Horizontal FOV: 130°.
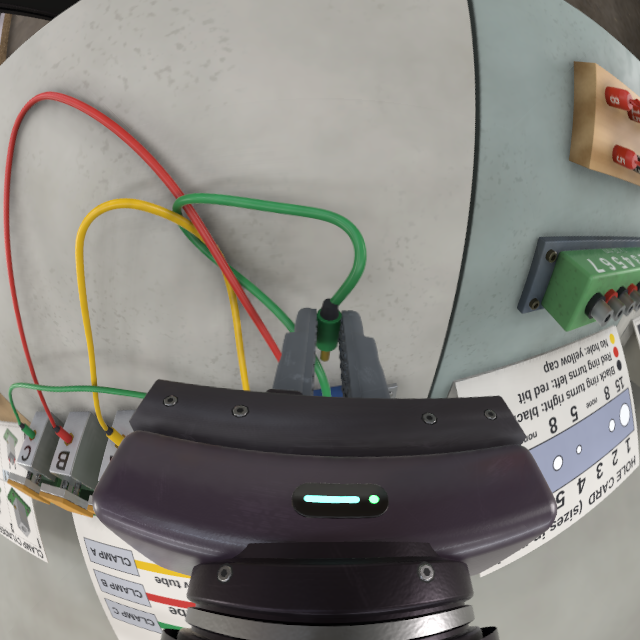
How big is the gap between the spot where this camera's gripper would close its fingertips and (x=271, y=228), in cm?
7.7

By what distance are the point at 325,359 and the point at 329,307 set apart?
4.5cm

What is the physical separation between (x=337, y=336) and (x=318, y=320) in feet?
0.054

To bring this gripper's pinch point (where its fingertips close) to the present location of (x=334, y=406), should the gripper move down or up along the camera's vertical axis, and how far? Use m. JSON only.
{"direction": "down", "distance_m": 0.021}

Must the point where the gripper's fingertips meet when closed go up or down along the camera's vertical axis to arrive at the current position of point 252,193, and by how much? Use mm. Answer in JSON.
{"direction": "up", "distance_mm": 84}

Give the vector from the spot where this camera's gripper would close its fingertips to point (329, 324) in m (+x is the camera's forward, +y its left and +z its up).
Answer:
(-0.014, 0.000, 0.000)

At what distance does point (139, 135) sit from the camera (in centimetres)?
12.5

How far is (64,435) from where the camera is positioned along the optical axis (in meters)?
0.245

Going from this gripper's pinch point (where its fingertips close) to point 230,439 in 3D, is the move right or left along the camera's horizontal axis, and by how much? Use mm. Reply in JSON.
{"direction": "left", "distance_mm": 26}

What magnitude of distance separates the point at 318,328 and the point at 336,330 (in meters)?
0.010

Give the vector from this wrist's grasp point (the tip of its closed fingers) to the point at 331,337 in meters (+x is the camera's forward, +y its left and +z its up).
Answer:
(-0.006, -0.002, -0.007)

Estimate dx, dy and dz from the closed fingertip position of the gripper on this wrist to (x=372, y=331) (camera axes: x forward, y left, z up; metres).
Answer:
(0.094, -0.044, -0.008)

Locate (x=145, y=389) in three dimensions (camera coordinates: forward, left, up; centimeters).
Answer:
(27.4, 20.0, -8.0)

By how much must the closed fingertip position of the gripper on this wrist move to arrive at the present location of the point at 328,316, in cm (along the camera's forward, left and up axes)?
(-1.5, 0.0, 0.4)

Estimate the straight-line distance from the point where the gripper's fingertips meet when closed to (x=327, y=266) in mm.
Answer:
62

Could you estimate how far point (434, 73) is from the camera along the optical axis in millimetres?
121

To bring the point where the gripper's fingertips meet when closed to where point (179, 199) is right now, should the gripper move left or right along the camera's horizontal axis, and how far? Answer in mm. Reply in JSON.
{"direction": "left", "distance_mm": 85}

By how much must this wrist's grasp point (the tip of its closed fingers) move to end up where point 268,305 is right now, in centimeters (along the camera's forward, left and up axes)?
(2.2, 3.9, 1.2)

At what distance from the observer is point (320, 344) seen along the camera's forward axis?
0.537 feet

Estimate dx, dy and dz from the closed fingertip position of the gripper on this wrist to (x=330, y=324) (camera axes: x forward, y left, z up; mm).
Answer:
(-14, -1, 0)
